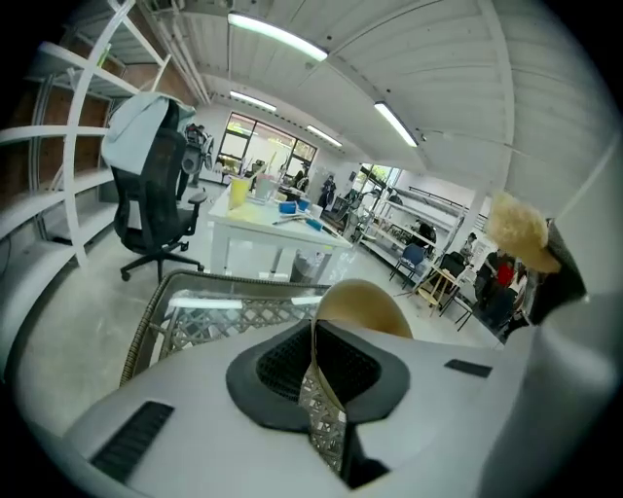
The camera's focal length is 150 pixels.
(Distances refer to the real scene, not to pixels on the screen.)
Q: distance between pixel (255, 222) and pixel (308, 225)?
28 centimetres
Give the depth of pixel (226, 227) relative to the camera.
44 centimetres
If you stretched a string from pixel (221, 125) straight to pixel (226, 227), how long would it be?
535 centimetres
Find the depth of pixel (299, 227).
62 centimetres
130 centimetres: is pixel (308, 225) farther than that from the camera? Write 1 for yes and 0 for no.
0
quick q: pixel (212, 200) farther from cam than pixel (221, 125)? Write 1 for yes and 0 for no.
0
